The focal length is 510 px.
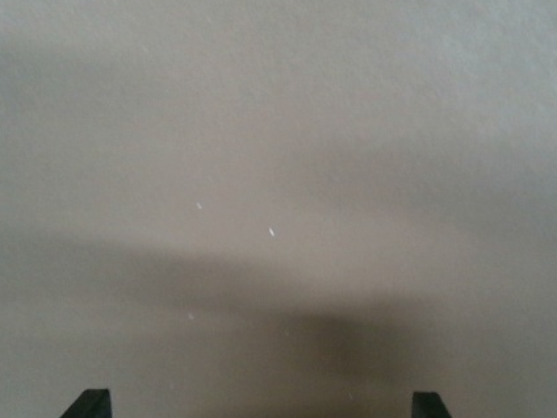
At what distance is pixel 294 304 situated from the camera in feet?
0.823

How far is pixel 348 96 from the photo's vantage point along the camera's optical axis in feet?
0.734

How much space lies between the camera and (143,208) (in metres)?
0.234

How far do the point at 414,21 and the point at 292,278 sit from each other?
127 millimetres

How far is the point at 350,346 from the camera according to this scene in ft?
0.848

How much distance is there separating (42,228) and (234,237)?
0.088 meters

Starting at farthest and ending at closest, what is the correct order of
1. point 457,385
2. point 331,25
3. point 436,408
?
point 457,385 > point 331,25 > point 436,408

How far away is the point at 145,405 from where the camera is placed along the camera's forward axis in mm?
264

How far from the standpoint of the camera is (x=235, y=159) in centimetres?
23.0

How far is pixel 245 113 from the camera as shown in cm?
22.4

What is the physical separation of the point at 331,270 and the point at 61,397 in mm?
154

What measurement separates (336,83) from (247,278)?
99mm

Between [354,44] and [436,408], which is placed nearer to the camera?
[436,408]

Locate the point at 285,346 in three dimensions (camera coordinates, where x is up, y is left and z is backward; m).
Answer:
(-0.070, -0.004, -0.257)

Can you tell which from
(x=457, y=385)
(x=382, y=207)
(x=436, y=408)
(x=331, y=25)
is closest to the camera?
(x=436, y=408)

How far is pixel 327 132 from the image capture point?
0.747 feet

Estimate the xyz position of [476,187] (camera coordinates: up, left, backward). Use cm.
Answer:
(1.0, -9.3, -23.7)

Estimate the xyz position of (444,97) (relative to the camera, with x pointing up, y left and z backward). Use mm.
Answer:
(49, -74, -225)

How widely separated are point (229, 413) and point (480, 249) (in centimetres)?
15.5

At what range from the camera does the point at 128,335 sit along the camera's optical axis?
0.252 m

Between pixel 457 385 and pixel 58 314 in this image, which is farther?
pixel 457 385

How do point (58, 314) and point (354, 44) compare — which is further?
point (58, 314)

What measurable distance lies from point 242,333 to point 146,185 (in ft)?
0.284
